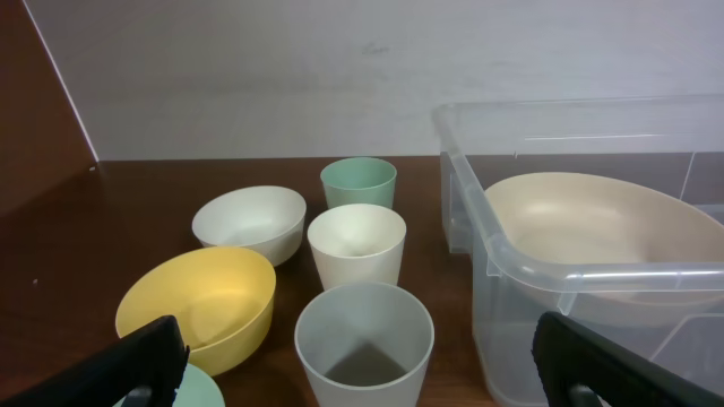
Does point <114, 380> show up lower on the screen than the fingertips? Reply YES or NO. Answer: YES.
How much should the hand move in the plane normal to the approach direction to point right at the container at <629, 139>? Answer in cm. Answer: Right: 29 cm and down: 4 cm.
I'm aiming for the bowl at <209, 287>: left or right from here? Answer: Left.
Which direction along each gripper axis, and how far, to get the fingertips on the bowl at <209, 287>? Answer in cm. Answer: Left: 14 cm, down: 15 cm and forward: 20 cm.
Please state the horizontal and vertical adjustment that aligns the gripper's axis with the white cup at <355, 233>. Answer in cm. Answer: Left: 1 cm and down: 10 cm.
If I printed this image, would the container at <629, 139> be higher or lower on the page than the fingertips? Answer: Higher.
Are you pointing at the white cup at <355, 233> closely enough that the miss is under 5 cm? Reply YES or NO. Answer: NO.
